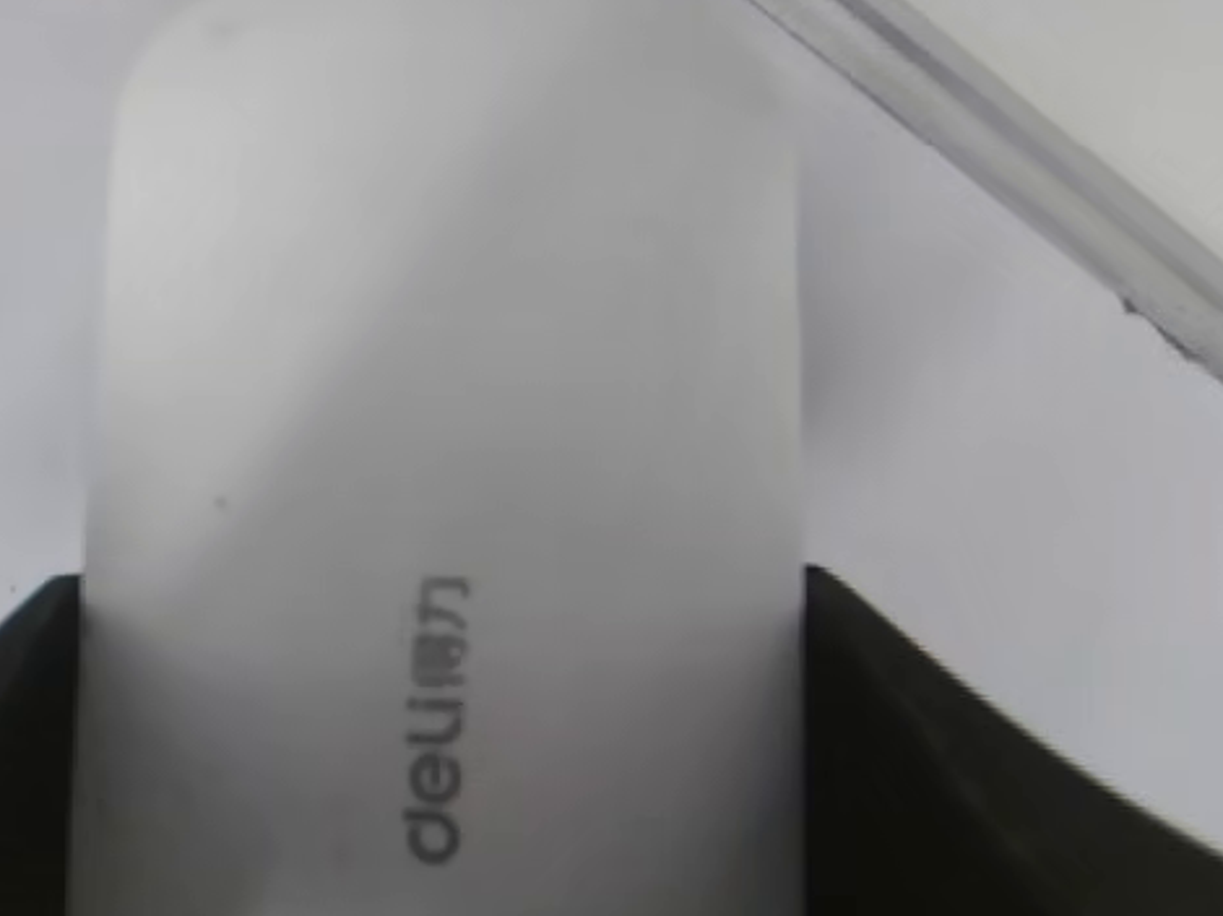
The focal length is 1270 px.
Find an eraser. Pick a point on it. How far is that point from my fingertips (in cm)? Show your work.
Where the fingertips would meet: pixel (433, 657), depth ≈ 12.1 cm
Eraser: pixel (441, 334), depth ≈ 10.5 cm
Ahead = object depth − fingertip depth = 10.5 − 12.1 = -1.6 cm
Right of the fingertips ≈ 0.1 cm
Down from the fingertips ≈ -3.0 cm
Distance = √(ahead² + right² + down²) = √((-1.6)² + 0.1² + (-3.0)²) = 3.4 cm
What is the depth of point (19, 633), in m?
0.103
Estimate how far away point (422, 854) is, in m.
0.100
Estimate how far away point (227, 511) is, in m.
0.103
